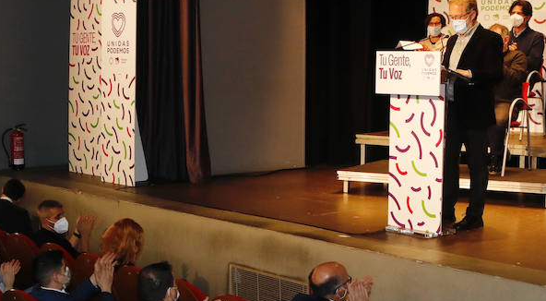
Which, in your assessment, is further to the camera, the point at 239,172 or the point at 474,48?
the point at 239,172

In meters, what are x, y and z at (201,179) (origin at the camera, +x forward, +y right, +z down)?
(8.47, -0.62, 0.25)

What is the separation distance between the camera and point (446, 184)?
6.10m

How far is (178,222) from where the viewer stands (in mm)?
6736

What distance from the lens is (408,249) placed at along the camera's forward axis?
546cm

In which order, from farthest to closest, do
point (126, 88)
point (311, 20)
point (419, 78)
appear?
point (311, 20)
point (126, 88)
point (419, 78)

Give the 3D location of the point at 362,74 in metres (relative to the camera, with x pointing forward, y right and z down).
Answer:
(9.45, 0.85, -0.72)

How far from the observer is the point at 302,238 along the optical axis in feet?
19.0

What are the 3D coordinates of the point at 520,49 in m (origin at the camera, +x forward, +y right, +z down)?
(8.32, 2.04, -0.84)

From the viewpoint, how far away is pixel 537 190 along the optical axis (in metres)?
6.92

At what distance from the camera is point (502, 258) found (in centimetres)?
529

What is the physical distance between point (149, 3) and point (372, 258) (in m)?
3.92

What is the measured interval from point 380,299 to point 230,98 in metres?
3.93

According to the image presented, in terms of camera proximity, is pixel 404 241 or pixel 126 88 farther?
pixel 126 88

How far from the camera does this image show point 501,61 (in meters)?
5.91

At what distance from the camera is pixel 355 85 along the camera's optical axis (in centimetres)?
952

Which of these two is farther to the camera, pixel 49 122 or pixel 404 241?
pixel 49 122

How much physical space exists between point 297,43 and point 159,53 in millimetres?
1512

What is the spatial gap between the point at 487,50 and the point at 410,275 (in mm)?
1483

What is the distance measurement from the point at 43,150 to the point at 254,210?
3532 mm

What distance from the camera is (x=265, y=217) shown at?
6570 mm

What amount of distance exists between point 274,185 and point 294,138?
1251 millimetres

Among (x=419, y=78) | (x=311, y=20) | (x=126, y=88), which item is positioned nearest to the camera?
(x=419, y=78)
